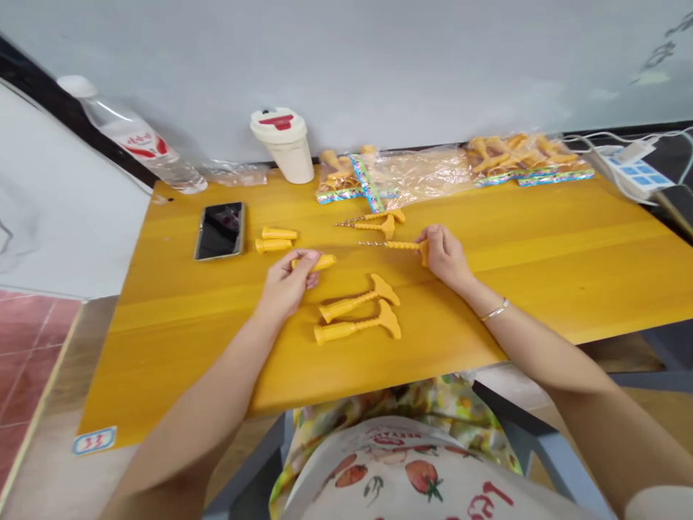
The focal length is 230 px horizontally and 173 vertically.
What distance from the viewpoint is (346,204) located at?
482 millimetres

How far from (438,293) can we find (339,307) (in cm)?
15.9

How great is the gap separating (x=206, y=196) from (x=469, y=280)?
54.9cm

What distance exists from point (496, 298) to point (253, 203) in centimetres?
50.8

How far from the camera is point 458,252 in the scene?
0.292 metres

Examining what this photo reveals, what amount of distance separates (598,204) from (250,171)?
75.3 centimetres

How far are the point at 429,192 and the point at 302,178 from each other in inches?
10.46

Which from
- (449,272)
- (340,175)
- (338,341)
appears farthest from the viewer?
(340,175)

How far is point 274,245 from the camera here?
1.332ft

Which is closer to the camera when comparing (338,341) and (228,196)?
(338,341)

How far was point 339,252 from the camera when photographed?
1.361 ft

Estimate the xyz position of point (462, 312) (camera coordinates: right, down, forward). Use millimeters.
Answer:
(180, 108, 332)

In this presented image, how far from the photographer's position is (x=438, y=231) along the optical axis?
29.1 centimetres

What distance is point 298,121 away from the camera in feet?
1.259

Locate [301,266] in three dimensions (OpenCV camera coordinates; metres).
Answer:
(-0.057, 0.011, 0.304)

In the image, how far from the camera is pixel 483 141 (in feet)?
1.589

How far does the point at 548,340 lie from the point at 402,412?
32.5 centimetres

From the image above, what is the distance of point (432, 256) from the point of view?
0.296 meters

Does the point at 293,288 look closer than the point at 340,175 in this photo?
Yes

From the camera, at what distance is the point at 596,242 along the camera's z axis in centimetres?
37.1

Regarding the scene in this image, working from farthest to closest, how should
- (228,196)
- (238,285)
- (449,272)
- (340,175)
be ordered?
(228,196) > (340,175) > (238,285) > (449,272)

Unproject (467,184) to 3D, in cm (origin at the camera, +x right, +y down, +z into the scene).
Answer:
(26.6, -21.9, 46.8)
